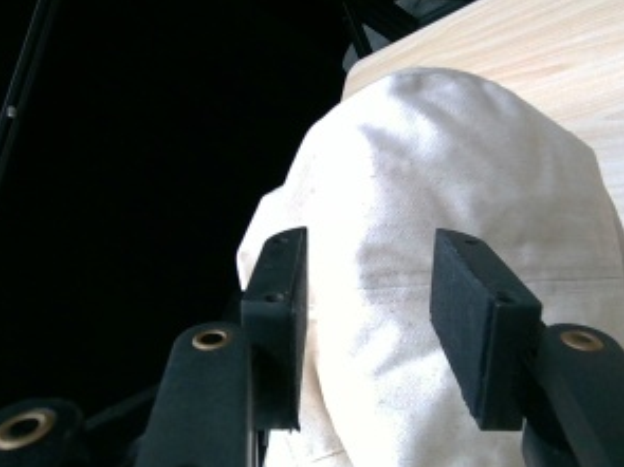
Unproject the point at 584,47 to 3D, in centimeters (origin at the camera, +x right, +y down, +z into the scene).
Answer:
(21.9, -14.9, 35.8)

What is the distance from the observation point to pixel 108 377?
3.292ft

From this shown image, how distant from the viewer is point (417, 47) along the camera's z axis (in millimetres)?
537

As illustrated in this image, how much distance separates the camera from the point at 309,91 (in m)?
1.284

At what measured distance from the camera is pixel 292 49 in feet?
4.138

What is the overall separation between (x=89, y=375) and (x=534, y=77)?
3.249 feet

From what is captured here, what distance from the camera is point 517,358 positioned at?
0.075 m

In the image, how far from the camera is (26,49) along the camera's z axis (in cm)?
94.6

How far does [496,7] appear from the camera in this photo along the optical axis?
0.449m

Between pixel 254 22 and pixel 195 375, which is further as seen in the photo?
pixel 254 22

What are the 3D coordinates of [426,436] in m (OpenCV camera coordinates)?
(0.038, 0.067, 0.150)

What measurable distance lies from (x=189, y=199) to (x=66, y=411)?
107.0 centimetres

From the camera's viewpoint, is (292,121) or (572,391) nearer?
(572,391)

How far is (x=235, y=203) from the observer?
1152mm

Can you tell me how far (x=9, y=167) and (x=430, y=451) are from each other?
40.17 inches

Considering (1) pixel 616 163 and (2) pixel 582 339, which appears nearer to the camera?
(2) pixel 582 339

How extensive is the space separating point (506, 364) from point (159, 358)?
108.0cm

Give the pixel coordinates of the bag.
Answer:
(455,174)
